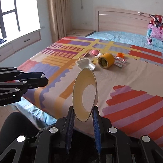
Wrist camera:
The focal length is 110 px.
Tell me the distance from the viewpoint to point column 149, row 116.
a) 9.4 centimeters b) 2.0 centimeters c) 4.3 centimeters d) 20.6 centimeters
d
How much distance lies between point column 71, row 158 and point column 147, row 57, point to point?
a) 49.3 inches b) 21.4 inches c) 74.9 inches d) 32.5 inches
b
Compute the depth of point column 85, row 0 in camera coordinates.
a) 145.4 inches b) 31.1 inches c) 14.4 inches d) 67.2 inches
d
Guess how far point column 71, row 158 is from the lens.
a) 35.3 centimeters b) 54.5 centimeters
a
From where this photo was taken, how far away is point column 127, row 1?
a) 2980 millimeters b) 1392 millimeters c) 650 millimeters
b
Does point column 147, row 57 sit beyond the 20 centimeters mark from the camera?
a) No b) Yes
b
